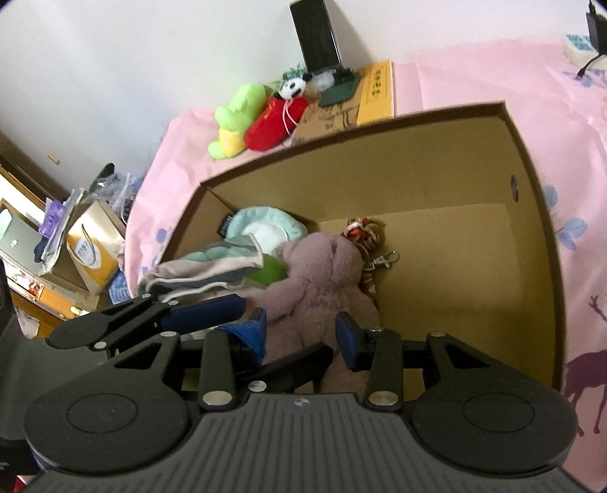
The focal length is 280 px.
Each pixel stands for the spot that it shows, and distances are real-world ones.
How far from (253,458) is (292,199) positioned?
271 millimetres

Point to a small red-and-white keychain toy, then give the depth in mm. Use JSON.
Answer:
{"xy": [364, 233], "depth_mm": 254}

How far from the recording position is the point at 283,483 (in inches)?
1.42

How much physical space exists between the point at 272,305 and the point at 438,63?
47.2 cm

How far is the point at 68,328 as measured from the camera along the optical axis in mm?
117

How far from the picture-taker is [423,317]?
20.9 cm

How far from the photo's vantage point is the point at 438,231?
0.24 meters

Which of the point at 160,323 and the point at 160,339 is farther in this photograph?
the point at 160,323

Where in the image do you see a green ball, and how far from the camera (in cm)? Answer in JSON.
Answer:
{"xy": [268, 271], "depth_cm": 23.3}

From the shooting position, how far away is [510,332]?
0.530 feet

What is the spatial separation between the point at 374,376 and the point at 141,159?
3.680 ft

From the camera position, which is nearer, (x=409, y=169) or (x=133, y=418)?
(x=133, y=418)

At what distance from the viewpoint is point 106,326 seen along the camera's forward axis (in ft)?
0.41

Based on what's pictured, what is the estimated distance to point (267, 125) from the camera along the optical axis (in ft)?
1.60

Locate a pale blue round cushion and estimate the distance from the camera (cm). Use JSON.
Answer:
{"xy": [266, 231], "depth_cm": 31.0}

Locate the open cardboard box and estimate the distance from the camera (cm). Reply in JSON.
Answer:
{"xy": [468, 164], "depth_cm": 19.2}

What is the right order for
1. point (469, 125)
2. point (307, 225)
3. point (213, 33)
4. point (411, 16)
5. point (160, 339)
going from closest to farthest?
point (160, 339), point (469, 125), point (307, 225), point (411, 16), point (213, 33)

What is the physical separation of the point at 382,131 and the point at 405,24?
0.38 meters

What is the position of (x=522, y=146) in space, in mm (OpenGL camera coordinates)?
(127, 59, -119)

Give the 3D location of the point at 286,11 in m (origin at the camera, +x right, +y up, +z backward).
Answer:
(-0.031, 0.450, -0.396)

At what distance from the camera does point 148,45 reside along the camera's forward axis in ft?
1.59
